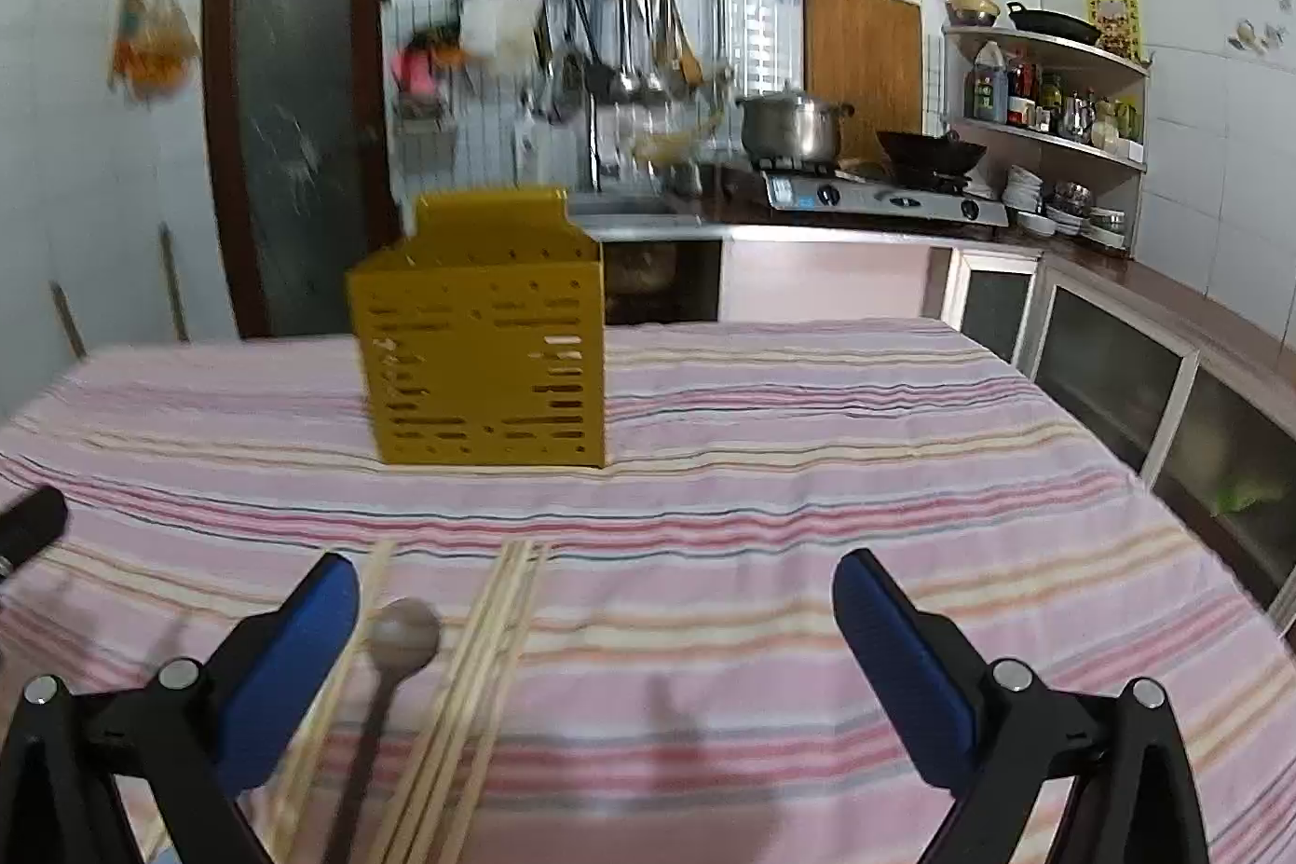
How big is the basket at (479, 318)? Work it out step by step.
Actual size ~ 18.2 cm
Opposite edges: (474, 191), (477, 464)
Size in pixels = sqrt((477 - 474)**2 + (464 - 191)**2) = 273 px
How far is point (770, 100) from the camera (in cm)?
114.5
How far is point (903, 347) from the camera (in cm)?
49.4
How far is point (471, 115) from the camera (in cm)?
144.5
